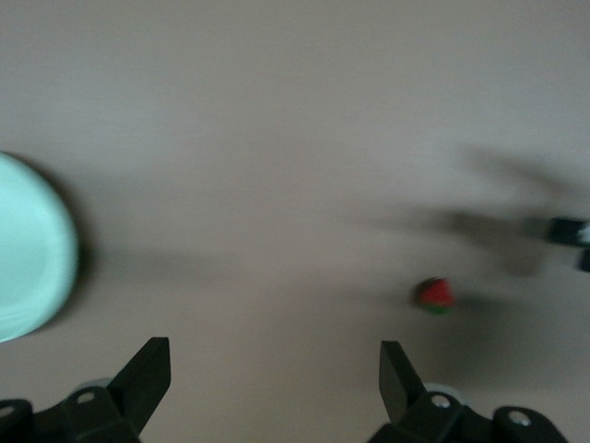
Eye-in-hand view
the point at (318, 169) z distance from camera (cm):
36.7
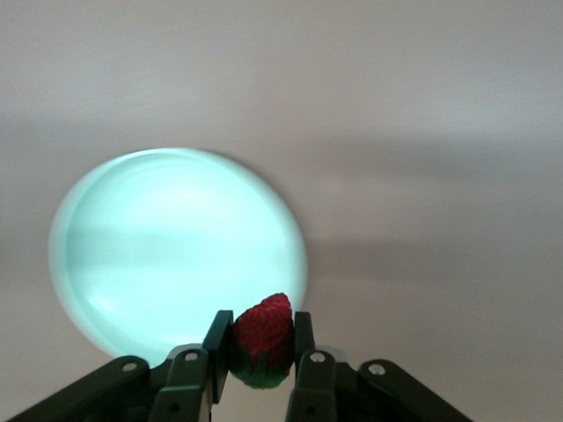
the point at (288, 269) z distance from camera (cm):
27.8
